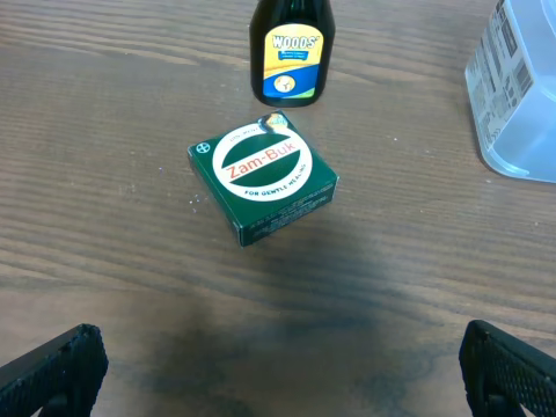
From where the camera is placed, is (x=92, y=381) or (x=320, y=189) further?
(x=320, y=189)

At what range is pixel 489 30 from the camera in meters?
0.246

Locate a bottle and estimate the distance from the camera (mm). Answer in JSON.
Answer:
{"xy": [292, 52], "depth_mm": 234}

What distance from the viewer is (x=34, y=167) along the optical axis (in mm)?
237

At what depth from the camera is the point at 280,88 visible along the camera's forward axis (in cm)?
25.7

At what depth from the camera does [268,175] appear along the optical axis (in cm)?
21.0

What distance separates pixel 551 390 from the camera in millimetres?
61

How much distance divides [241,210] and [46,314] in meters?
0.113

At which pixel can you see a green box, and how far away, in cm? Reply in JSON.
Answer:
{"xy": [264, 183], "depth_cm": 20.7}

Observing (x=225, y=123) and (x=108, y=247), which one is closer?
(x=108, y=247)

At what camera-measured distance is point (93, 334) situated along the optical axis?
91mm

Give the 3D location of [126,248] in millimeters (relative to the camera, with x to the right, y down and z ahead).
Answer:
(-85, 23, 211)

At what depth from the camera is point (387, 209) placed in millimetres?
231

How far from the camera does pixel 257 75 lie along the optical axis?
25.2 cm

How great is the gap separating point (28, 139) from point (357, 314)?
23.8 centimetres

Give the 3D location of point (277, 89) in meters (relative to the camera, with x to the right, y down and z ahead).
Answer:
(-0.001, -0.081, 0.258)

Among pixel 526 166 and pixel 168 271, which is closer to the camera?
pixel 168 271

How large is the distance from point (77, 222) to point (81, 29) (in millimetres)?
191

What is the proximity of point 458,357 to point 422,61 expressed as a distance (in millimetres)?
280
